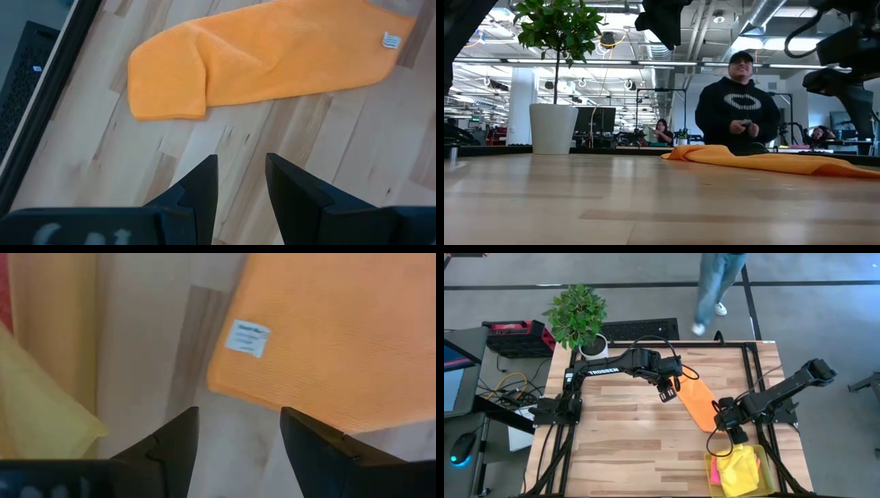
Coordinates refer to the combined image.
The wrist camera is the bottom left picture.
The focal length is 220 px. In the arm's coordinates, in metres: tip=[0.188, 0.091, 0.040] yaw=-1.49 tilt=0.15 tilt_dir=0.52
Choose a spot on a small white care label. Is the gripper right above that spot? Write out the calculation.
Small white care label: pixel (248, 339)
Going straight down, the gripper lands at: (238, 385)
Gap right in the image ≈ 0.006 m
Gap up in the image ≈ 0.034 m
Image right, in the arm's axes = (cos(yaw), sin(yaw)) = (cos(-1.49), sin(-1.49)) = (0.081, -0.997)
Image up, in the arm's axes = (-sin(yaw), cos(yaw)) = (0.997, 0.081)
Move = gap right × image right + gap up × image up = 0.006 × (0.081, -0.997) + 0.034 × (0.997, 0.081) = (0.034, -0.003) m
Target = tip + move = (0.188, 0.091) + (0.034, -0.003) = (0.222, 0.088) m
Distance to move = √(0.034² + (-0.003)²) = 0.034 m
Lined up (within 0.02 m)? 0.034 ≥ 0.02, so no
